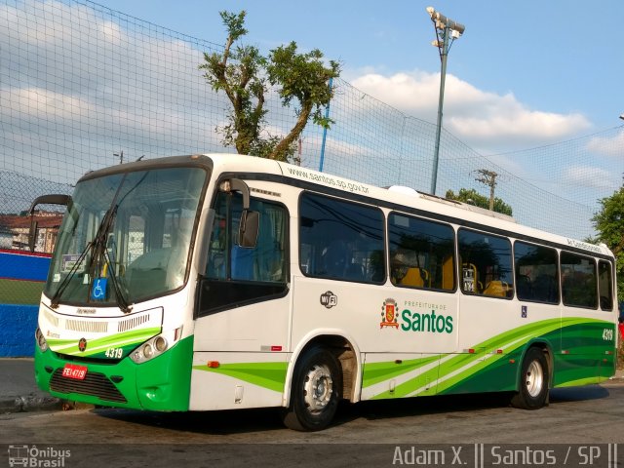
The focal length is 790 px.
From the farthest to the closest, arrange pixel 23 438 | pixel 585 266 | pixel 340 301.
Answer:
pixel 585 266
pixel 340 301
pixel 23 438

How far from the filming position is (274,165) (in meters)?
8.66

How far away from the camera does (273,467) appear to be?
268 inches

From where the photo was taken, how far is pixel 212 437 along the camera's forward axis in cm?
820

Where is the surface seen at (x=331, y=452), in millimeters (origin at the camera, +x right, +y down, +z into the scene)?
(193, 2114, 7648)

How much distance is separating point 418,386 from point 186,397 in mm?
4104

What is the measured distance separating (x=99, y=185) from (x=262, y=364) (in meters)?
2.66

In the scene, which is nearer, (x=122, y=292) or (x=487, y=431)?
(x=122, y=292)

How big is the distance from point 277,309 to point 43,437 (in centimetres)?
262

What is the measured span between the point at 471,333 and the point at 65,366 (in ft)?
19.7

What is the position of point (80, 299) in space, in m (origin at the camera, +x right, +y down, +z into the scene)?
(-2.36, 0.67, 8.09)

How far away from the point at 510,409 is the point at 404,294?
413cm

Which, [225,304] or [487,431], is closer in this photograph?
[225,304]

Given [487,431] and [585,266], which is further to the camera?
[585,266]

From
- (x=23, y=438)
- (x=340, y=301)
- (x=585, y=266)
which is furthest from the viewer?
(x=585, y=266)

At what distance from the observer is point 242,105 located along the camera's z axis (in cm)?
1411

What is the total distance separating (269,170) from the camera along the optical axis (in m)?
8.55

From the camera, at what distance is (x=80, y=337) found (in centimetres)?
789

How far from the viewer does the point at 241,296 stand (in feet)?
26.3

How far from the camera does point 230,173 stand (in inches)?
316

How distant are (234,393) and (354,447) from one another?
53.6 inches

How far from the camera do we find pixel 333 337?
30.4ft

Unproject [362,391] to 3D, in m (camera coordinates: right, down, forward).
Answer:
(0.60, 1.88, 9.45)
